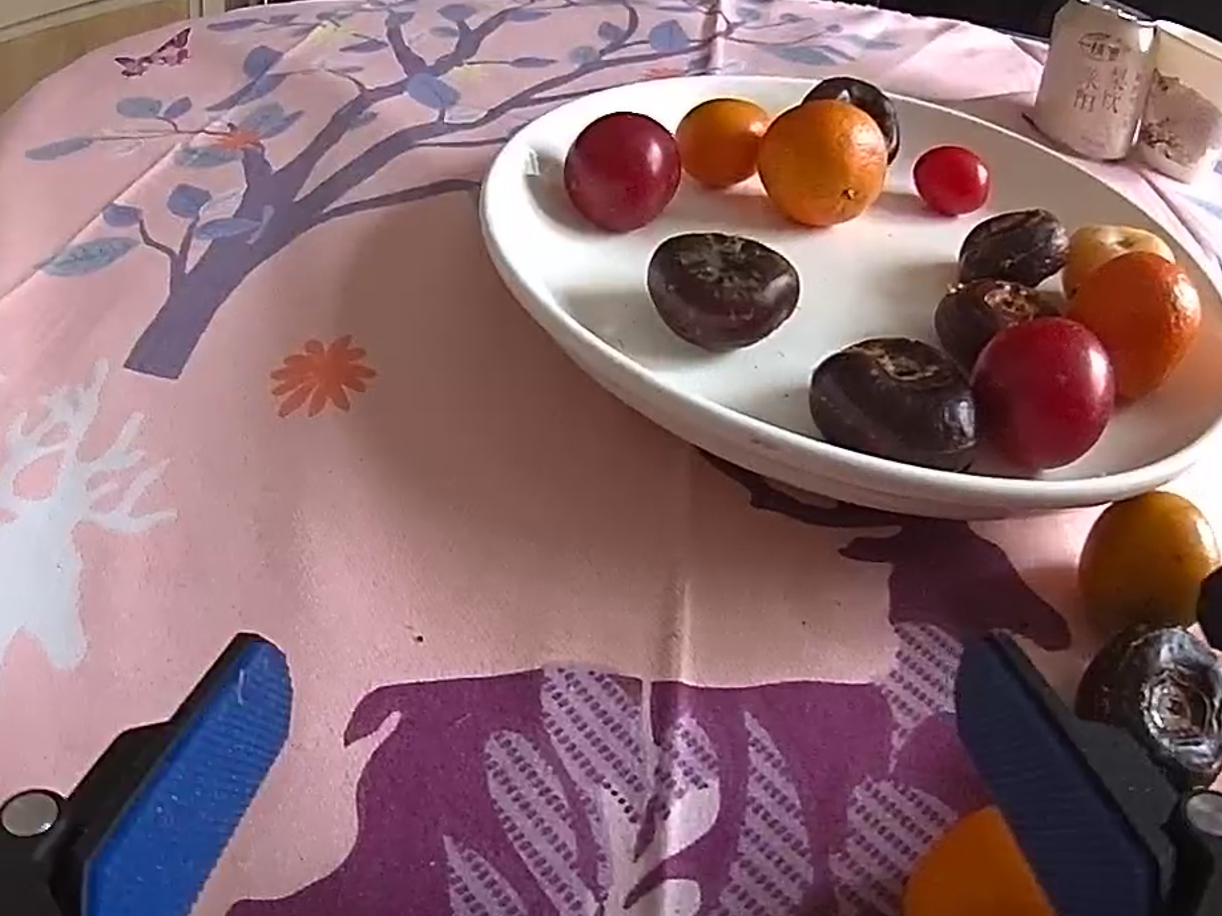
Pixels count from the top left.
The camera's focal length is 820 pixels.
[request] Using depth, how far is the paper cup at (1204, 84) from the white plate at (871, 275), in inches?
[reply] approximately 11.4 in
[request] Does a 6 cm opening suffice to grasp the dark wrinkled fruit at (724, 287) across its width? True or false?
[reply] true
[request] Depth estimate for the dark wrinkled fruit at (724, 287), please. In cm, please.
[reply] approximately 21.7 cm
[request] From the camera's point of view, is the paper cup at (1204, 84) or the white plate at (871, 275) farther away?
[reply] the paper cup
